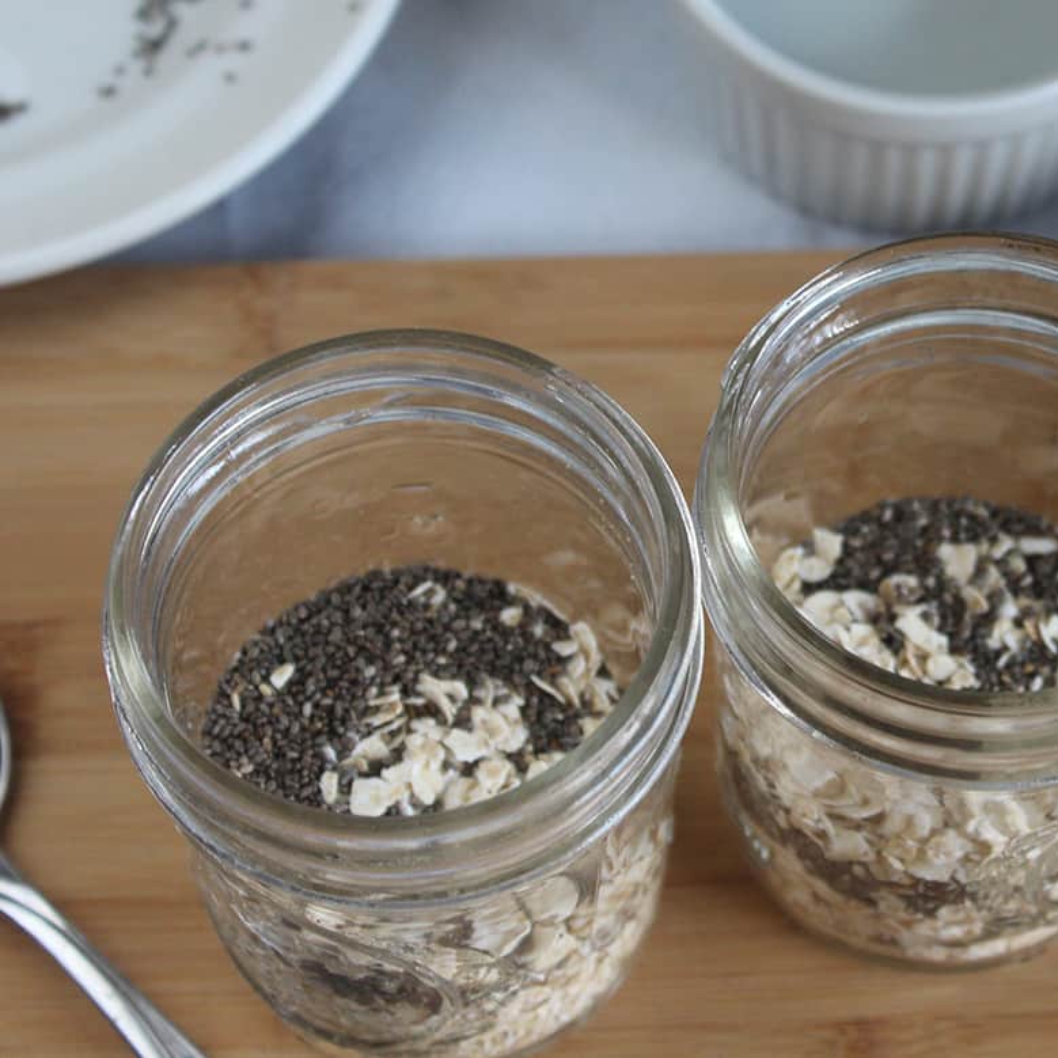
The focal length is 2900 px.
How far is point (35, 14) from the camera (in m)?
0.565
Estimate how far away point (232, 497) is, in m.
0.442
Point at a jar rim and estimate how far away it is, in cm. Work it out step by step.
Pixel: (462, 826)
Opposite edges: (103, 643), (698, 651)
Apparent span = sqrt((698 - 103)^2 + (651 - 643)^2) = 595 px
True span ≈ 8.0 cm
Depth = focal length * true span / apparent span = 2900 * 8.0 / 595 = 39.0 cm
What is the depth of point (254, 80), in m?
0.538
